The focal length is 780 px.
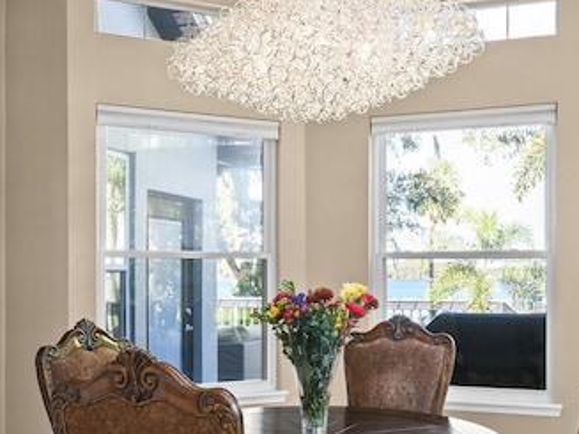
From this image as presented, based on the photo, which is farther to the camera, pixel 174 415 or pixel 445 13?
pixel 445 13

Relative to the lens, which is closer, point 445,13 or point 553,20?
point 445,13

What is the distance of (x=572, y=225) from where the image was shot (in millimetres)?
4506

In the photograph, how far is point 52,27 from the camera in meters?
4.75

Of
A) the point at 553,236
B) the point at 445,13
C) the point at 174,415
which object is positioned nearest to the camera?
the point at 174,415

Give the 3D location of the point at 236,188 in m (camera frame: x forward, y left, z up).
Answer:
(5.11, 0.34, 0.18)

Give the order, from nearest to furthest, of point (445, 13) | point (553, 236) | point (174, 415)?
point (174, 415)
point (445, 13)
point (553, 236)

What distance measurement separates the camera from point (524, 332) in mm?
4641

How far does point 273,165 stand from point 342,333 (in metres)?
2.68

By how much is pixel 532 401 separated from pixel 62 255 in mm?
2932

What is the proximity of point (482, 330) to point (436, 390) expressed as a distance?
138cm

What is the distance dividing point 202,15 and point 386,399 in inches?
111

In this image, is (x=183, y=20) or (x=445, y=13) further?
(x=183, y=20)

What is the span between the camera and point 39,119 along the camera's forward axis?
15.6 ft

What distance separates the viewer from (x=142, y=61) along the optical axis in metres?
4.85

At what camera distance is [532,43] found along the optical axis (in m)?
4.66

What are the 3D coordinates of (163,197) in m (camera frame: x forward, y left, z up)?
(4.95, 0.78, 0.12)

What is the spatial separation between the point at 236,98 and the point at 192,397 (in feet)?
6.06

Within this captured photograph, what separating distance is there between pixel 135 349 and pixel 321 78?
1534 mm

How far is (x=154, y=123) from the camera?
4865mm

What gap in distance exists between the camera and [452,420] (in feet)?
10.1

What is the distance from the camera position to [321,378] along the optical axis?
261 centimetres

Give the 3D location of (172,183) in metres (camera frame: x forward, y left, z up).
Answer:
(4.97, 0.73, 0.21)
